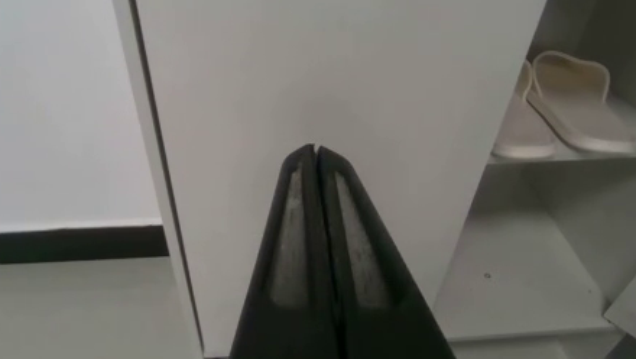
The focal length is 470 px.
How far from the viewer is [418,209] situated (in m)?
0.330

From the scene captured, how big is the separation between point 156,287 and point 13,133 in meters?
0.258

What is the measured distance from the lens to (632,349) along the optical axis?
24.08 inches

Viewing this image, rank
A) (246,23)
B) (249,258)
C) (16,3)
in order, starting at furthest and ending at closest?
(16,3), (249,258), (246,23)

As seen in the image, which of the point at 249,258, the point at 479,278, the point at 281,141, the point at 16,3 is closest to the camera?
the point at 281,141

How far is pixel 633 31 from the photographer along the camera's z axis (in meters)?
0.465

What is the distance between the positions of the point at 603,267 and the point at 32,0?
61.8cm

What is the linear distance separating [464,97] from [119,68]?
36.1cm

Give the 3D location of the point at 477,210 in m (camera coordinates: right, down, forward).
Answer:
(0.191, 0.038, 0.595)

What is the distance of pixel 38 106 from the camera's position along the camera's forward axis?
49.5cm

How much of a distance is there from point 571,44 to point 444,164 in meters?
0.333

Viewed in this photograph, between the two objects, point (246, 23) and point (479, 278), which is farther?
point (479, 278)

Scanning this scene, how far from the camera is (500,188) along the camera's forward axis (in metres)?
0.621

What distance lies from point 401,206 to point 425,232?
36 millimetres

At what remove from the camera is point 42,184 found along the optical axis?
1.839ft

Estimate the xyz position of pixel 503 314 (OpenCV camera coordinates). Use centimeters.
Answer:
(18.4, 13.6, 49.4)

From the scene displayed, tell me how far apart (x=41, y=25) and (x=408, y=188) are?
1.253 feet

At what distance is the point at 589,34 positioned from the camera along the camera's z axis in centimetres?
52.2

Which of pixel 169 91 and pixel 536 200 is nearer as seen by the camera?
pixel 169 91

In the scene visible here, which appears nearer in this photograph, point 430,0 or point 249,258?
point 430,0

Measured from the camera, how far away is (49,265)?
0.635 m

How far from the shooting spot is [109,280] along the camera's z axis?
62.3 cm

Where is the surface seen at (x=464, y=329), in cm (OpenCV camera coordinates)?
(14.2, 14.6, 47.9)
